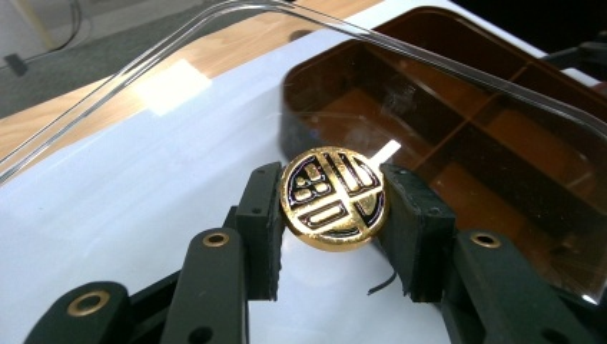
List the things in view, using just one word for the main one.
Gripper
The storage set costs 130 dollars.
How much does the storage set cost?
130 dollars
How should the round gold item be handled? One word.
Gently
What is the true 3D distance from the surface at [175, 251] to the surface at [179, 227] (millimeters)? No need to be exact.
19 mm
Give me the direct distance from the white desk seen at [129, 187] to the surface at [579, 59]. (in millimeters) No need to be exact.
516 mm
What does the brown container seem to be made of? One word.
Plastic
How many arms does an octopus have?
Eight arms
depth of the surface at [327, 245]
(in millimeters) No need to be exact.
85 mm
